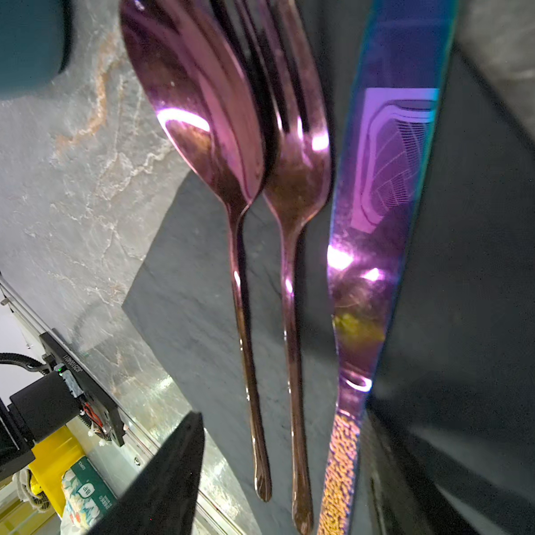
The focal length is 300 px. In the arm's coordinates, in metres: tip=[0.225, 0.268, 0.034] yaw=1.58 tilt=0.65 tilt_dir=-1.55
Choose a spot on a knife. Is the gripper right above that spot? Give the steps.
Knife: pixel (409, 32)
Going straight down, the gripper lands at: (311, 385)
Error right in the picture ≈ 0.016 m
Error up in the picture ≈ 0.097 m
Picture right, in the arm's axes = (cos(yaw), sin(yaw)) = (cos(1.58), sin(1.58)) = (-0.009, 1.000)
Picture up, in the arm's axes = (-sin(yaw), cos(yaw)) = (-1.000, -0.009)
Move = error right × picture right + error up × picture up = 0.016 × (-0.009, 1.000) + 0.097 × (-1.000, -0.009) = (-0.097, 0.015) m
Target = tip + move = (0.225, 0.268) + (-0.097, 0.015) = (0.128, 0.283) m
Distance to move = √((-0.097)² + 0.015²) = 0.098 m
Lined up (within 0.02 m)? 0.098 ≥ 0.02, so no
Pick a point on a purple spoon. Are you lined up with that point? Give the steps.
Purple spoon: pixel (189, 71)
Going straight down, the gripper lands at: (311, 385)
Error right in the picture ≈ -0.030 m
Error up in the picture ≈ 0.092 m
Picture right, in the arm's axes = (cos(yaw), sin(yaw)) = (cos(1.58), sin(1.58)) = (-0.009, 1.000)
Picture up, in the arm's axes = (-sin(yaw), cos(yaw)) = (-1.000, -0.009)
Move = error right × picture right + error up × picture up = -0.030 × (-0.009, 1.000) + 0.092 × (-1.000, -0.009) = (-0.092, -0.031) m
Target = tip + move = (0.225, 0.268) + (-0.092, -0.031) = (0.133, 0.237) m
Distance to move = √((-0.092)² + (-0.031)²) = 0.097 m
Lined up (within 0.02 m)? 0.097 ≥ 0.02, so no
